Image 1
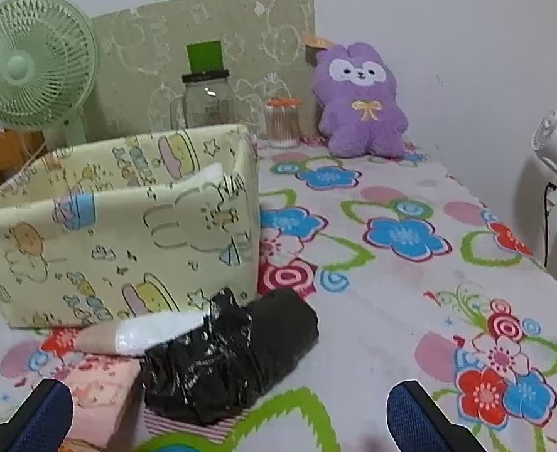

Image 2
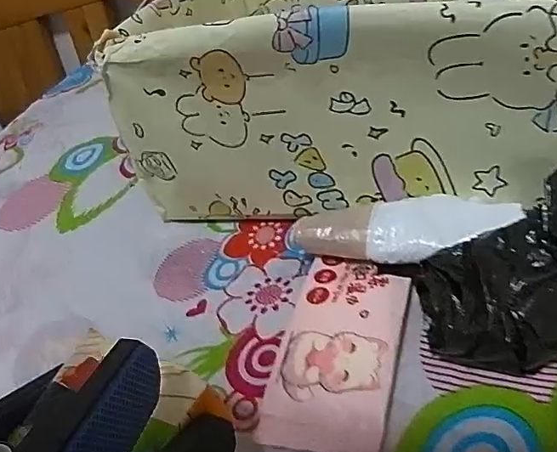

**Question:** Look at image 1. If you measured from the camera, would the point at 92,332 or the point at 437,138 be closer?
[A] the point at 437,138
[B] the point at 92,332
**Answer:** [B] the point at 92,332

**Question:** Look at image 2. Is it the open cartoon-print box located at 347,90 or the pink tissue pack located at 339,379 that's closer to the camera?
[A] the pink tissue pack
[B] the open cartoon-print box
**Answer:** [A] the pink tissue pack

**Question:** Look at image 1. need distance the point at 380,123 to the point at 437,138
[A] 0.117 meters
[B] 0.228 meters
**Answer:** [B] 0.228 meters

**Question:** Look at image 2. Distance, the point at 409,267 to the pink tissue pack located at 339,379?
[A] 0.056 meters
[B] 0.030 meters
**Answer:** [A] 0.056 meters

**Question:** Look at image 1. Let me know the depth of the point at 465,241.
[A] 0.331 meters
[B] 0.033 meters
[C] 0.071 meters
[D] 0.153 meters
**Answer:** [A] 0.331 meters

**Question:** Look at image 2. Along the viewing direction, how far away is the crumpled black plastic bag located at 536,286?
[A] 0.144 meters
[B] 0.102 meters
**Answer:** [A] 0.144 meters

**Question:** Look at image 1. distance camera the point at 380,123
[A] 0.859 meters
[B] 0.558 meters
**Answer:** [B] 0.558 meters

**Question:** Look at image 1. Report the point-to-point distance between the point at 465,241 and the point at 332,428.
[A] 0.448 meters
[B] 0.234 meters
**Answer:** [B] 0.234 meters

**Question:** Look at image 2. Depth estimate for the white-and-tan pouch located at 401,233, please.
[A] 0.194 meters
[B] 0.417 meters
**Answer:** [A] 0.194 meters

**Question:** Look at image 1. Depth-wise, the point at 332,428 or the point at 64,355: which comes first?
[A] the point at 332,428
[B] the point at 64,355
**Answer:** [A] the point at 332,428

